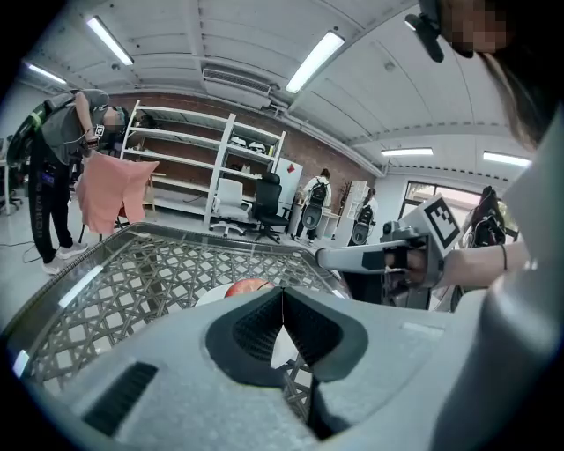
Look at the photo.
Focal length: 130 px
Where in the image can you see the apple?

[248, 286]

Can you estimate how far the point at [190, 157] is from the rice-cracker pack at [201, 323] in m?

no rice-cracker pack visible

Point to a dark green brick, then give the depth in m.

not visible

